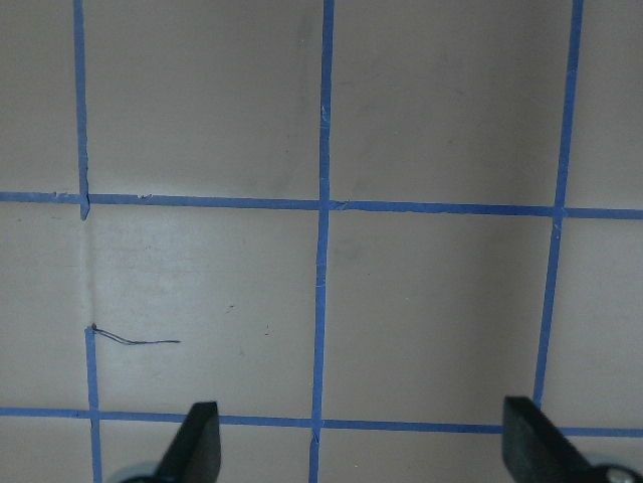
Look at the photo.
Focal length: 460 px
Query: i need the depth for the point at (199, 210)
[A] 18.8 in [B] 10.0 in
Result: [A]
Query: What's the distance from my viewpoint to the point at (340, 320)?
[A] 10.2 in [B] 19.4 in
Result: [B]
Query: Estimate how far the point at (218, 361) lies from the point at (199, 210) in the physical scene.
[A] 11.9 in [B] 3.5 in [C] 6.5 in
Result: [C]
Query: How far is the point at (375, 131) from me, looking through this camera?
[A] 34.3 in [B] 18.2 in [C] 9.7 in [D] 5.1 in
Result: [B]
Query: 32 in — is the point at (451, 425) closer than that to the camera?
[A] Yes [B] No
Result: [A]
Query: Would the point at (599, 279) be more than 30 in from the camera in this shot?
[A] Yes [B] No
Result: [B]
Query: How much distance separates the camera from the point at (218, 361)?
[A] 13.6 in [B] 19.7 in
Result: [B]
